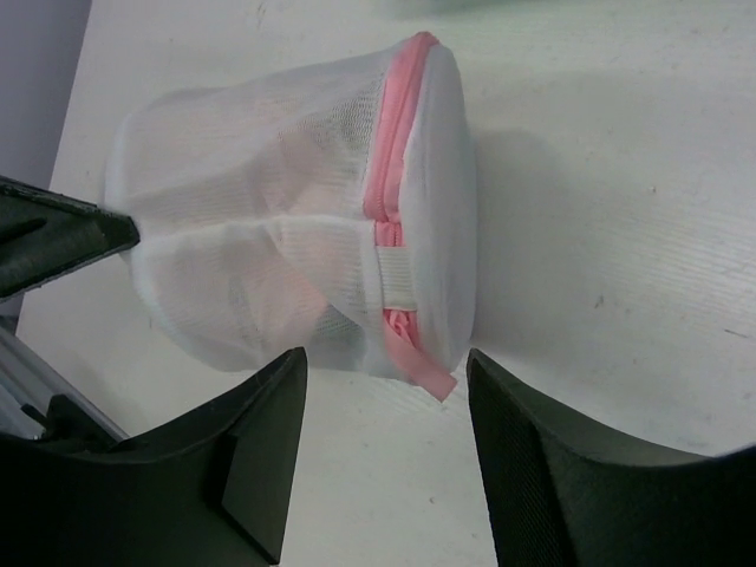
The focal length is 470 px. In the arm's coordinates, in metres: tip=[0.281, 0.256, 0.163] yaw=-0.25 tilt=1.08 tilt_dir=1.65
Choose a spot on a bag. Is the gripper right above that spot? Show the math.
Bag: pixel (300, 200)
Going straight down, the gripper lands at: (425, 345)
Error right in the image ≈ -0.039 m
Error up in the image ≈ 0.055 m
Image right, in the arm's axes = (cos(yaw), sin(yaw)) = (cos(-0.25), sin(-0.25)) = (0.969, -0.247)
Image up, in the arm's axes = (-sin(yaw), cos(yaw)) = (0.247, 0.969)
Move = error right * image right + error up * image up = -0.039 * (0.969, -0.247) + 0.055 * (0.247, 0.969) = (-0.024, 0.063) m
New position = tip + move = (0.281, 0.256) + (-0.024, 0.063) = (0.257, 0.319) m
Length of the move = sqrt((-0.024)^2 + 0.063^2) = 0.067 m
Lined up (within 0.02 m)? 0.067 >= 0.02, so no
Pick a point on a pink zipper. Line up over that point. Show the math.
Pink zipper: pixel (405, 71)
Going straight down, the gripper lands at: (425, 345)
Error right in the image ≈ 0.009 m, after correcting for the viewing angle (in raw pixels, the point is left of the landing spot)
Error up in the image ≈ 0.091 m
Image right, in the arm's axes = (cos(yaw), sin(yaw)) = (cos(-0.25), sin(-0.25)) = (0.969, -0.247)
Image up, in the arm's axes = (-sin(yaw), cos(yaw)) = (0.247, 0.969)
Move = error right * image right + error up * image up = 0.009 * (0.969, -0.247) + 0.091 * (0.247, 0.969) = (0.031, 0.086) m
New position = tip + move = (0.281, 0.256) + (0.031, 0.086) = (0.312, 0.342) m
Length of the move = sqrt(0.031^2 + 0.086^2) = 0.091 m
Lined up before moving (within 0.02 m)? 0.091 >= 0.02, so no
